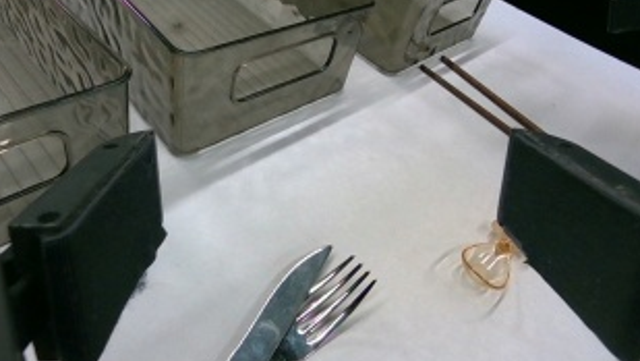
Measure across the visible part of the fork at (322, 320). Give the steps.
Real span ≈ 1.9 cm
Endpoints: (302, 304), (334, 330)
Span in the image = sqrt((334 - 302)^2 + (330 - 304)^2) = 41 px
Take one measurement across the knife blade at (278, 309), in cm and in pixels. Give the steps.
Real span ≈ 1.5 cm
Endpoints: (265, 301), (293, 319)
Span in the image = sqrt((293 - 265)^2 + (319 - 301)^2) = 33 px
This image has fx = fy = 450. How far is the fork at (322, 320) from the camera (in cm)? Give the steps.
Depth = focal length * real span / span in the image = 450 * 1.9 / 41 = 20.9 cm
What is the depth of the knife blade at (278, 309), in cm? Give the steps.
Depth = focal length * real span / span in the image = 450 * 1.5 / 33 = 20.5 cm
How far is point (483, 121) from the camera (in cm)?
36.1
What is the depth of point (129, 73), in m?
0.202
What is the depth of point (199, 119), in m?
0.259
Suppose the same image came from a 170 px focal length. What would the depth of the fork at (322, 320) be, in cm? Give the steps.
Depth = focal length * real span / span in the image = 170 * 1.9 / 41 = 7.9 cm
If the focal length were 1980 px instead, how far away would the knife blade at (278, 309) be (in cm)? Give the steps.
Depth = focal length * real span / span in the image = 1980 * 1.5 / 33 = 90.0 cm
